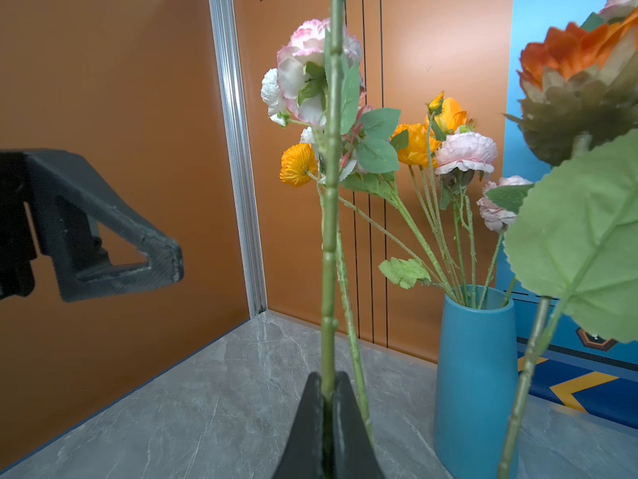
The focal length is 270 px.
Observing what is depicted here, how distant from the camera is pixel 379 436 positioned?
402mm

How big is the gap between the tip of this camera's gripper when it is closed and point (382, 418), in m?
0.410

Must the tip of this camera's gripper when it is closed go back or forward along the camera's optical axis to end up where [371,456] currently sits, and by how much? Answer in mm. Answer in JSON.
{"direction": "back", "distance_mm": 35}

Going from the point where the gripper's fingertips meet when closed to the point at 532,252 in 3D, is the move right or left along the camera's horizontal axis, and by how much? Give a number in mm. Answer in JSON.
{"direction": "right", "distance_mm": 105}

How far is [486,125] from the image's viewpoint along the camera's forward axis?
16.63 inches

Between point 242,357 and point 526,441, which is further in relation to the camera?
point 242,357

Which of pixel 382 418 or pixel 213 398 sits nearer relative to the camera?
pixel 382 418

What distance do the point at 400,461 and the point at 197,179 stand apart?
2.183 feet

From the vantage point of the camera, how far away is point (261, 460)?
387 mm

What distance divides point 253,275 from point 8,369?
0.482 m

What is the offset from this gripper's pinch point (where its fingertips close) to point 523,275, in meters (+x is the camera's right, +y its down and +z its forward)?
(0.103, -0.031, 0.039)

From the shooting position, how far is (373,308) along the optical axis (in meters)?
0.627

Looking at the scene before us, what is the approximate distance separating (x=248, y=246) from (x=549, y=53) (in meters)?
0.746

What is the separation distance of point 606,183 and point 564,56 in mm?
71

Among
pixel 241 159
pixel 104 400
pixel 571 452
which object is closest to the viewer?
pixel 571 452

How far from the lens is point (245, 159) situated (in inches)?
29.43

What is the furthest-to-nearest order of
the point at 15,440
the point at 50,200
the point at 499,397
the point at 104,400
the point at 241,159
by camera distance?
the point at 241,159 > the point at 104,400 > the point at 15,440 > the point at 499,397 > the point at 50,200

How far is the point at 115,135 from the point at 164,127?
98 millimetres

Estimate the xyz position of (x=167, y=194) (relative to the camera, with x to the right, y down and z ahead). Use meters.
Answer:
(-0.345, -0.097, 0.622)

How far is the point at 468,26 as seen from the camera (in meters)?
0.407

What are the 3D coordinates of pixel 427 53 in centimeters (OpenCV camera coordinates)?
(18.8, -30.1, 44.8)

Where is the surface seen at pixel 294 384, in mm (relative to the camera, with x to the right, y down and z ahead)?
(-46, 255, 515)

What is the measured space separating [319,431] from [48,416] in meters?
0.690

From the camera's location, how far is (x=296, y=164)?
0.361m

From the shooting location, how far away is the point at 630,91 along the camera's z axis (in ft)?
0.400

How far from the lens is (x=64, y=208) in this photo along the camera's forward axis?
12.1cm
